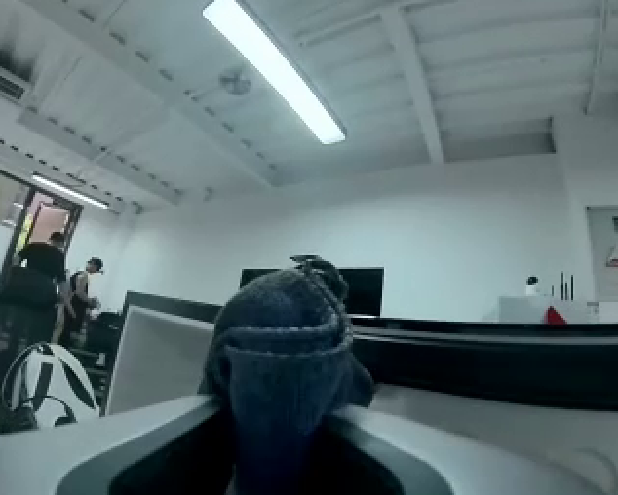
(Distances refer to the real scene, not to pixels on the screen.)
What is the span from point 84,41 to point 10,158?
3.032 m

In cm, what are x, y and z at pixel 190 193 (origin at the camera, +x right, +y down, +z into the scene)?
(-170.8, -79.3, 400.0)

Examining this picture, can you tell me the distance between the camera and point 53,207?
11.294 ft

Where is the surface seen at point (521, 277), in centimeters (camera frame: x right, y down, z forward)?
(142.1, 19.1, 178.8)

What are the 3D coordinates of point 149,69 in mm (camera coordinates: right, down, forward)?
(-1186, -1398, 1858)

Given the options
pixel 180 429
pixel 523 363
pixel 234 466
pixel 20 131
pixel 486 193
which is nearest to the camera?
pixel 180 429

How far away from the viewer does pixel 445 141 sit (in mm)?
2339

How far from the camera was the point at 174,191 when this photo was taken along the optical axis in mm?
3982

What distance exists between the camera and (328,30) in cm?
141.7

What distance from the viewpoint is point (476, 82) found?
1747 mm

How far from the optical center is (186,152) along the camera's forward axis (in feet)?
9.991

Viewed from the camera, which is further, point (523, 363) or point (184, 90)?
point (184, 90)

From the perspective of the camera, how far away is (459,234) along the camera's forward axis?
6.949 ft

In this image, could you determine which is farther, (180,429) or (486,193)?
(486,193)

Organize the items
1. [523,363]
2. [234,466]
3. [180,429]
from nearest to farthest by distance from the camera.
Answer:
[180,429] → [234,466] → [523,363]

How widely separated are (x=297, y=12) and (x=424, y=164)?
5.189 feet

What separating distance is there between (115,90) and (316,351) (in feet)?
9.938

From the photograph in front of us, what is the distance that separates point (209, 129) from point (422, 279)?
2.170 m

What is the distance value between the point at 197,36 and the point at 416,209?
2062mm

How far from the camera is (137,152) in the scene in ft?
10.153

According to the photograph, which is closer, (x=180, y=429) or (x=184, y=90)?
(x=180, y=429)

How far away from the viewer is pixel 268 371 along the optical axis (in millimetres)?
78

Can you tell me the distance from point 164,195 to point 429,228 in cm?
345.5
